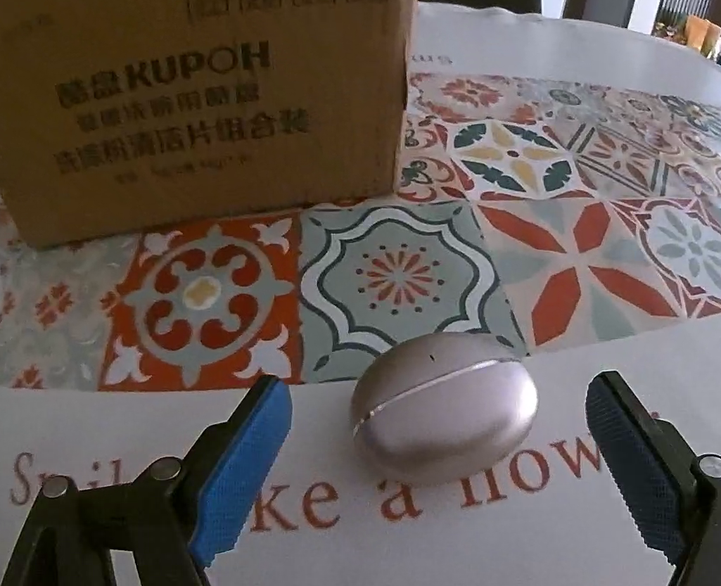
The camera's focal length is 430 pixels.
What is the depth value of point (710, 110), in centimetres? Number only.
35.4
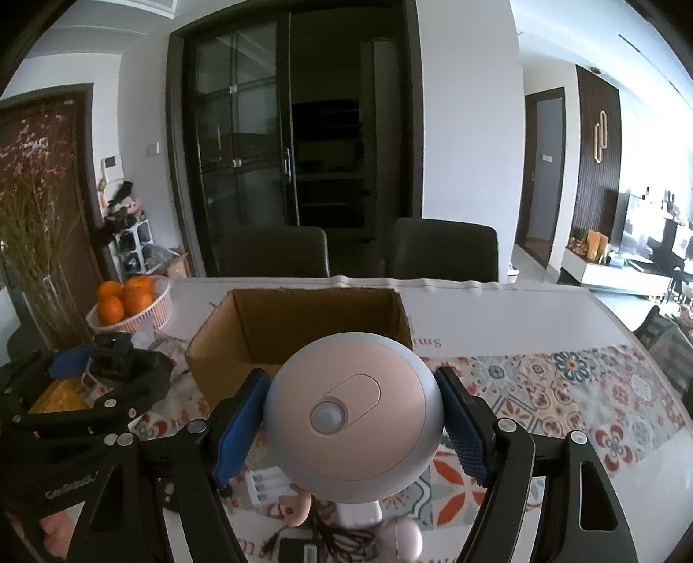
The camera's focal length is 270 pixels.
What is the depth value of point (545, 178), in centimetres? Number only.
265.0
